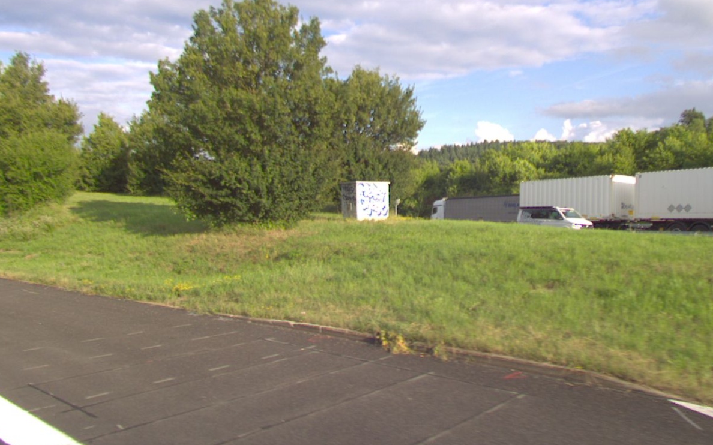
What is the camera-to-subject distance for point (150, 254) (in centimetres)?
1888

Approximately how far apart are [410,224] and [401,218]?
567 millimetres

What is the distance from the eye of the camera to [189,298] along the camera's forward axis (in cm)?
1100

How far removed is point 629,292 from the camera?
26.9ft

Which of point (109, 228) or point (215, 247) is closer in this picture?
point (215, 247)

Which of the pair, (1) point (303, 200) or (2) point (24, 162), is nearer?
(1) point (303, 200)

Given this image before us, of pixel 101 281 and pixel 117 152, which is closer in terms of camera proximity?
pixel 101 281

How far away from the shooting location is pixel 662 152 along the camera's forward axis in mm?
76399

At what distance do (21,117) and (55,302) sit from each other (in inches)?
1016

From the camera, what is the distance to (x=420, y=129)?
97.9ft

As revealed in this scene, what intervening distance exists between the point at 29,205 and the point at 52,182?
5.24 ft

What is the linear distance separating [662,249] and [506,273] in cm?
388

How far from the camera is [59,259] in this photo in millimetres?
21615

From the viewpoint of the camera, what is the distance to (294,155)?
18153 mm

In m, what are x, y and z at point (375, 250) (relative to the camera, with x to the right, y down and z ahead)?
(0.48, 0.66, 14.59)

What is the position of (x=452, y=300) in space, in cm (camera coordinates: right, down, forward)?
(141, 110, 867)

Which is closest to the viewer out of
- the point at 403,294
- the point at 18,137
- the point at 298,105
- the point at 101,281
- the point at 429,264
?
the point at 403,294

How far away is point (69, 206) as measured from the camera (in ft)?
118

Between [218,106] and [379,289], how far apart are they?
32.9 ft

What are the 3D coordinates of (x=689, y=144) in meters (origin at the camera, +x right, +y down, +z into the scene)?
(42.05, -9.54, 73.07)

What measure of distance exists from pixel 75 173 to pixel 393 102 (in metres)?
17.3

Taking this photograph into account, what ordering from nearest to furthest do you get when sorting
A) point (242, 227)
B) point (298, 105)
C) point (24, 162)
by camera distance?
point (298, 105)
point (242, 227)
point (24, 162)

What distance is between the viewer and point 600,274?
9164mm
